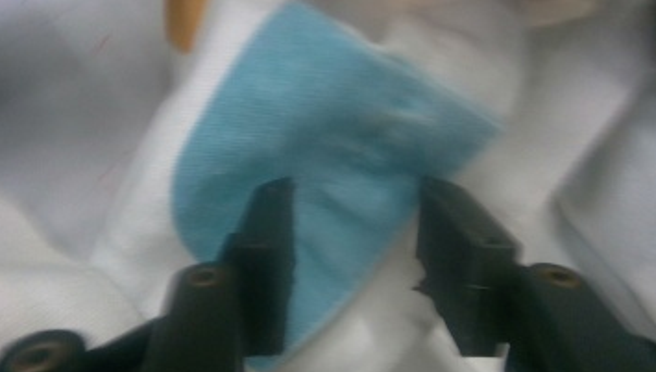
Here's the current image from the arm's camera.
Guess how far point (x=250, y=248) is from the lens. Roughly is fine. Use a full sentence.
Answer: Seen from the camera, point (x=250, y=248) lies at a depth of 7 centimetres.
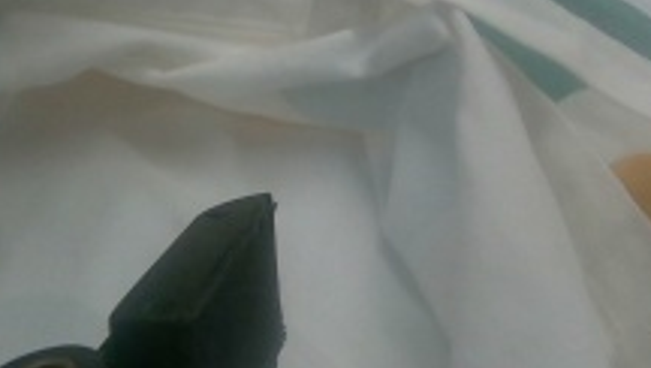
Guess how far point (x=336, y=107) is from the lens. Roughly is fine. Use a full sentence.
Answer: Seen from the camera, point (x=336, y=107) lies at a depth of 24 centimetres.
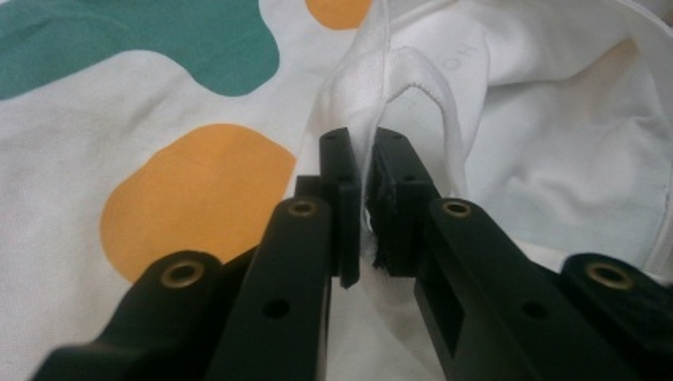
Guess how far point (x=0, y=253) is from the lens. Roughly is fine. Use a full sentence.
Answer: Seen from the camera, point (x=0, y=253) lies at a depth of 12 centimetres.
